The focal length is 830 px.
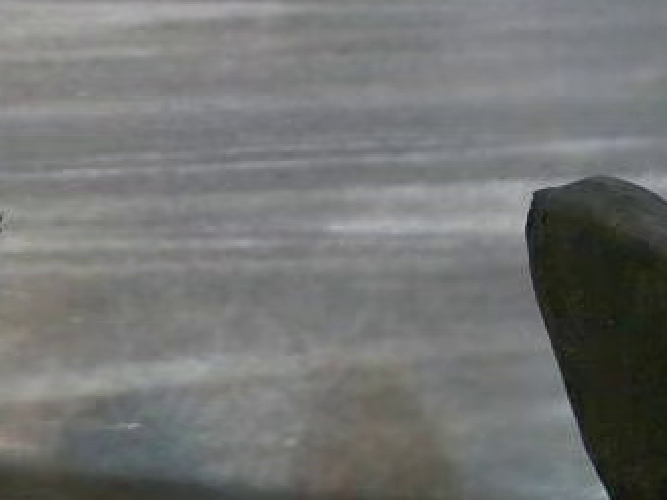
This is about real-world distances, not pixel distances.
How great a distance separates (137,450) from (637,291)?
0.076 metres

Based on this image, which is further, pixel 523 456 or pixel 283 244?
pixel 283 244

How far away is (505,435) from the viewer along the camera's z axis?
0.448ft

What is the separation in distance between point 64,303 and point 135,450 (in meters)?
0.034

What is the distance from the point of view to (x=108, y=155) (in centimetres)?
18.1

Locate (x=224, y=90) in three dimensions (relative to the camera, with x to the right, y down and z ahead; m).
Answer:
(-0.028, -0.041, 0.208)

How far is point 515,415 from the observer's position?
140 millimetres

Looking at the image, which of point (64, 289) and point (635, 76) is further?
point (635, 76)

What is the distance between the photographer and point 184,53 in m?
0.221

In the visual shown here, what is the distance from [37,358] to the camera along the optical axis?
134 millimetres

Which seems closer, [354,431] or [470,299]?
[354,431]

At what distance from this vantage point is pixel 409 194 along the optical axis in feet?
0.599

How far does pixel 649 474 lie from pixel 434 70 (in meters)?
0.162

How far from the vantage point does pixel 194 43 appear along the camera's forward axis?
0.741 feet

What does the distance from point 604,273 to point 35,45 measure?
17.9 centimetres

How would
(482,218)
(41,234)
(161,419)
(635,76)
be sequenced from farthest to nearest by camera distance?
(635,76) → (482,218) → (41,234) → (161,419)

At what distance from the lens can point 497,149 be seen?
200 mm

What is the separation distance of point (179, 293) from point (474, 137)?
88 mm

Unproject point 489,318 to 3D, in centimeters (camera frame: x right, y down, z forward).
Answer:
(2.8, 1.2, 15.6)

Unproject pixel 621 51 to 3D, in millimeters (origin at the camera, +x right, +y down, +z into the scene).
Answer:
(83, -58, 247)

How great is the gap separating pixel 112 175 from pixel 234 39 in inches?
2.87

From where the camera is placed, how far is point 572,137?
0.679 feet

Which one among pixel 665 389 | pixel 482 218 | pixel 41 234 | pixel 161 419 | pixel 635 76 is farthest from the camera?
pixel 635 76
